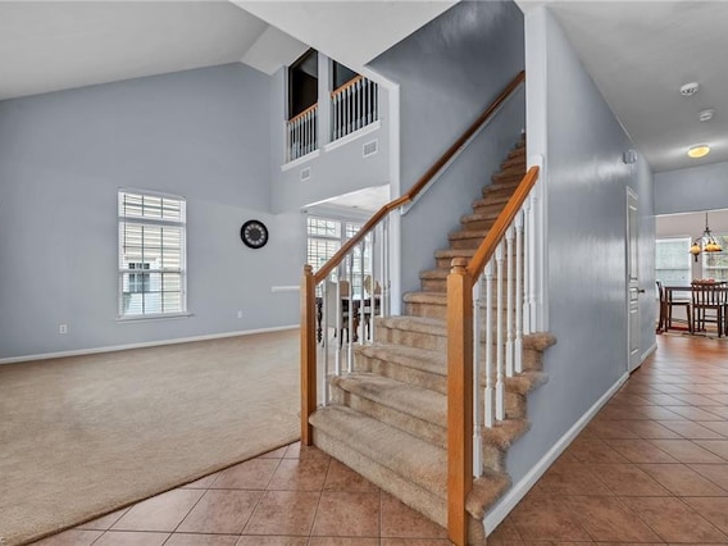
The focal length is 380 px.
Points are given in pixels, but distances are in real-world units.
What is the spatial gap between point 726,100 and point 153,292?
710 centimetres

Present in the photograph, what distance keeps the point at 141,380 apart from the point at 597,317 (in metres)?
4.30

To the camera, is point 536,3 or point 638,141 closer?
point 536,3

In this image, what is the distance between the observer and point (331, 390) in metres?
2.55

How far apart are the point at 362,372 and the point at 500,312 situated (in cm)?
125

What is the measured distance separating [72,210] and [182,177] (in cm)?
156

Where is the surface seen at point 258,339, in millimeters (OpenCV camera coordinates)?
(-1743, 1091, 6245)

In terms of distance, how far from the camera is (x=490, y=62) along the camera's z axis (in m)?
4.12

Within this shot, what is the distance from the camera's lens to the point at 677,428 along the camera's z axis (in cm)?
263

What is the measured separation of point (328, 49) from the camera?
2.66 meters

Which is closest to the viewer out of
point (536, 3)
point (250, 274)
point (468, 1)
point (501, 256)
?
point (501, 256)

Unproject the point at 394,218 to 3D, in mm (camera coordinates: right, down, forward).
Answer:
(242, -434, 2988)

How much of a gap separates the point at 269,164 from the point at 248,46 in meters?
1.92

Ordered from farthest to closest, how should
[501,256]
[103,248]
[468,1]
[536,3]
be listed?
[103,248] → [468,1] → [536,3] → [501,256]

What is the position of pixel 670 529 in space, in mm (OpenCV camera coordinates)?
(1313, 1098, 1578)

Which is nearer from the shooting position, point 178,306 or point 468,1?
point 468,1

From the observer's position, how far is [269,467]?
7.07ft

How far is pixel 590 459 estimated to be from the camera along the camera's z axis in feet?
7.22

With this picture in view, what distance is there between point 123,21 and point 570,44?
13.6ft

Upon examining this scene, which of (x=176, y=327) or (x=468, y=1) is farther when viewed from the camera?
(x=176, y=327)

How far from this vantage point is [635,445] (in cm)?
238

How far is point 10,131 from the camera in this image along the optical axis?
457 centimetres

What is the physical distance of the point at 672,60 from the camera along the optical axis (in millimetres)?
2597
